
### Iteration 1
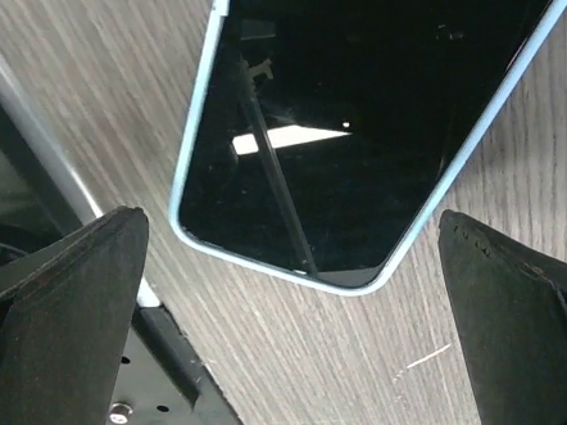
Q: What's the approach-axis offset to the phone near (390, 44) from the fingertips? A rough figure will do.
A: 2cm

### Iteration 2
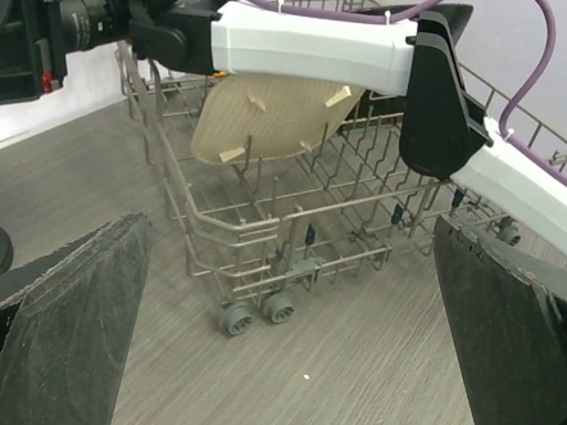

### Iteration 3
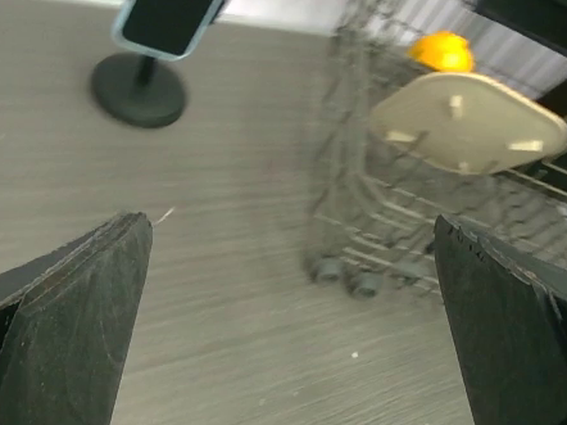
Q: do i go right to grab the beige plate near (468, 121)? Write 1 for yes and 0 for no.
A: 1
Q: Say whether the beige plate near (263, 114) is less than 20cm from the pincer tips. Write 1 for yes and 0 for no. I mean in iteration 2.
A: 0
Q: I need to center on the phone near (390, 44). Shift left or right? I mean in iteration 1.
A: Right
